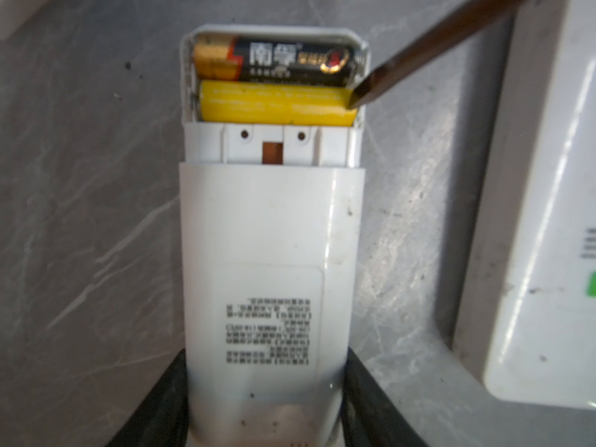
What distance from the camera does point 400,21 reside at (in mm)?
77

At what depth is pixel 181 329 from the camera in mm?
97

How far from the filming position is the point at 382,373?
3.99 inches

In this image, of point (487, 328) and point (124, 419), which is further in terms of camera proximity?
point (124, 419)

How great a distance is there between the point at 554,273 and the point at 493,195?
0.076 feet

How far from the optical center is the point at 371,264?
91 mm

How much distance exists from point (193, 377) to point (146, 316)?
0.115ft

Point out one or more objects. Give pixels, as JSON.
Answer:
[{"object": "white plastic remote control", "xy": [265, 239]}]

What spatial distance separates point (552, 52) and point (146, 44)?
110 millimetres

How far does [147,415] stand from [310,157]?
0.077m

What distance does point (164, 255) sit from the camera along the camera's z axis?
0.090m

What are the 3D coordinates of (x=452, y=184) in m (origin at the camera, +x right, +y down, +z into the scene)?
(0.048, -0.012, 0.086)

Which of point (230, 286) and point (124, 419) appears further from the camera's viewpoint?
point (124, 419)

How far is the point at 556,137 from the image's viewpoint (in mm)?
69

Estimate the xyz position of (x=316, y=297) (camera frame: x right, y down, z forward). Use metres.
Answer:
(0.005, 0.020, 0.074)

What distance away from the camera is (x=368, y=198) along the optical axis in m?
0.086

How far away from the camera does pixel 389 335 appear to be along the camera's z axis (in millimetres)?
98
